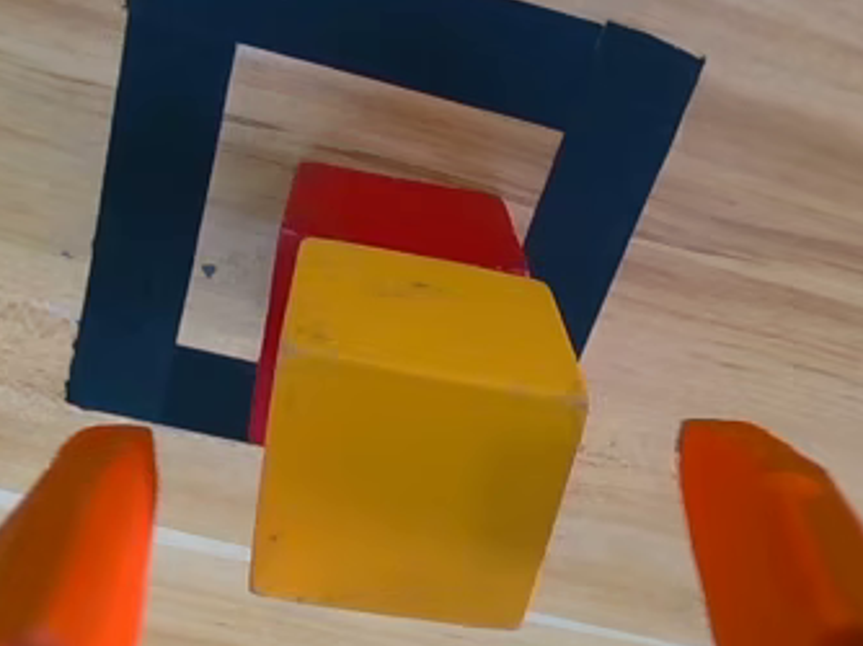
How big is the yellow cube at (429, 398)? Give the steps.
Physical span ≈ 5.2 cm
Opposite edges: (397, 612), (450, 262)
Span in the image = √((450 - 397)² + (612 - 262)²) = 354 px
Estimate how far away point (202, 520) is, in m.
0.233
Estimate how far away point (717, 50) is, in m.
0.182
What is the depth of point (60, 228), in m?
0.200
